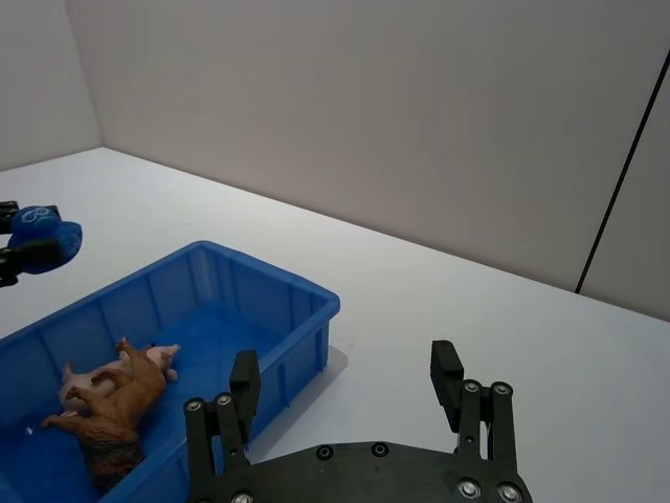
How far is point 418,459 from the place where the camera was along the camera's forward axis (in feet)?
0.36

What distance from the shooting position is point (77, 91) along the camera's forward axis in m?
0.82

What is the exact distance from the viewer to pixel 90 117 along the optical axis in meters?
0.86

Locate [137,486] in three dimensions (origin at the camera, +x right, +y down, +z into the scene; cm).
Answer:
(-10.0, 12.0, 20.8)

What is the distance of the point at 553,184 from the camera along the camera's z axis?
0.43 m

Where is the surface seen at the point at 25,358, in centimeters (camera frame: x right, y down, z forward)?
(-23.1, 8.0, 30.6)

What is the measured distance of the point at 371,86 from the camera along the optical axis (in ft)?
1.65

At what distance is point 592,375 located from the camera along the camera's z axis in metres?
0.36

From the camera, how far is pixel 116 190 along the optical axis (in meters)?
0.70

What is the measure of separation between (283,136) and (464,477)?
0.56 metres

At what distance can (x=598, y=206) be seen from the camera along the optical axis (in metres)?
0.42

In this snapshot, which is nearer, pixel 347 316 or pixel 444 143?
pixel 347 316

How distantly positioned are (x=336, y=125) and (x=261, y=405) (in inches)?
15.05

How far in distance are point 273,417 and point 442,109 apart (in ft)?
1.21

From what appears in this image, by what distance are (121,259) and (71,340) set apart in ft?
0.70

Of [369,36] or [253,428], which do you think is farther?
[369,36]

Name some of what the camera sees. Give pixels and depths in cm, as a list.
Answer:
- box (262, 266): 38.2 cm

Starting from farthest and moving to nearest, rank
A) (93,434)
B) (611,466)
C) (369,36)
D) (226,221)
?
(226,221)
(369,36)
(611,466)
(93,434)
